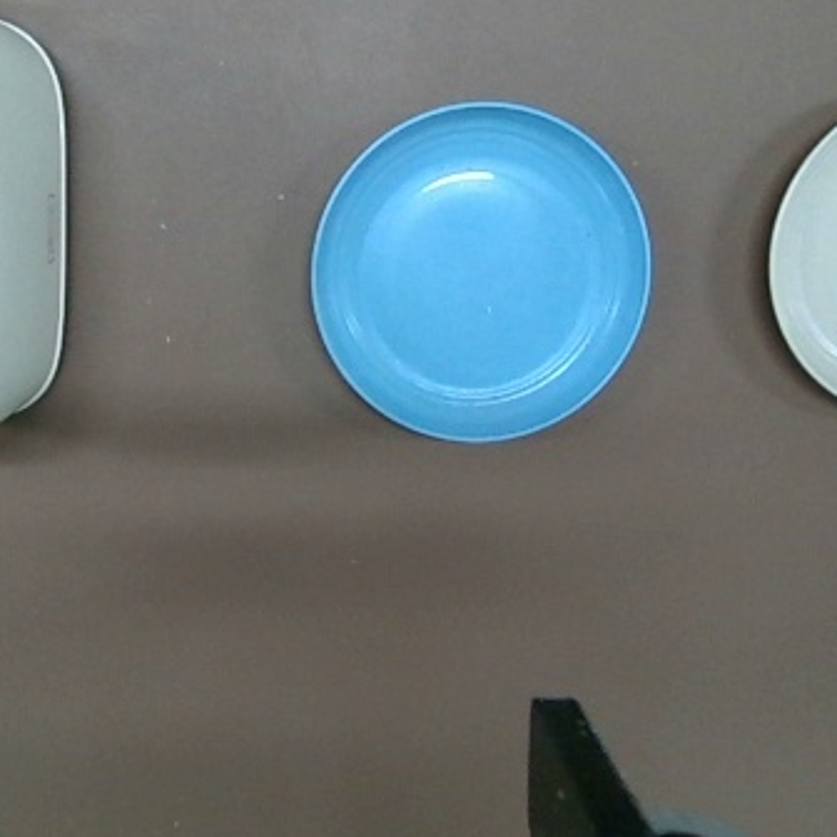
I'd like to know the width of the blue plate. Use centimeters. Round it. Reply in plain English.
About 20 centimetres.
